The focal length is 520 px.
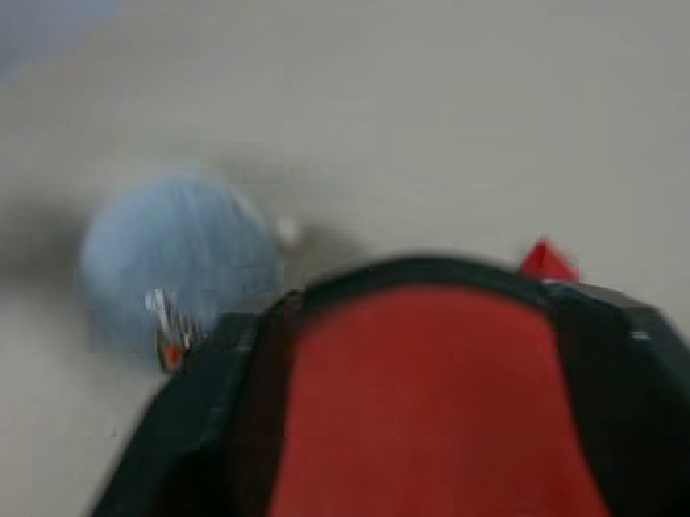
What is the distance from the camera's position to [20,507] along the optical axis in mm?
199

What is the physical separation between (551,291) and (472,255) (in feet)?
0.387

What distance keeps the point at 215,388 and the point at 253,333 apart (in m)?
0.011

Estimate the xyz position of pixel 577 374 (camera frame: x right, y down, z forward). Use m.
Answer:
(0.039, 0.020, 0.087)

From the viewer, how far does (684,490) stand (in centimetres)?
6.3

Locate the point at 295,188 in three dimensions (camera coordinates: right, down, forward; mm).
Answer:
(-25, -36, 270)

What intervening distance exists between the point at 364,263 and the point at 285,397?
0.139 metres

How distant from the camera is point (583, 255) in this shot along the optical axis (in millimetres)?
196

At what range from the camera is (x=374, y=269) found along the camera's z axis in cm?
21.0

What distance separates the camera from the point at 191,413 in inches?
2.48

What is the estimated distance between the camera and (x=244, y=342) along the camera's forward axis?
0.239 ft

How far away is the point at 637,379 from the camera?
70mm

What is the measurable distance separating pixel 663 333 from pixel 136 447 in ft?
0.232

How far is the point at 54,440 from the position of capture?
0.210 meters

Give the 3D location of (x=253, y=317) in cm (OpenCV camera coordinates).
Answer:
(-1.4, 0.9, 7.9)

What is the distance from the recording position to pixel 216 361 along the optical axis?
0.070m
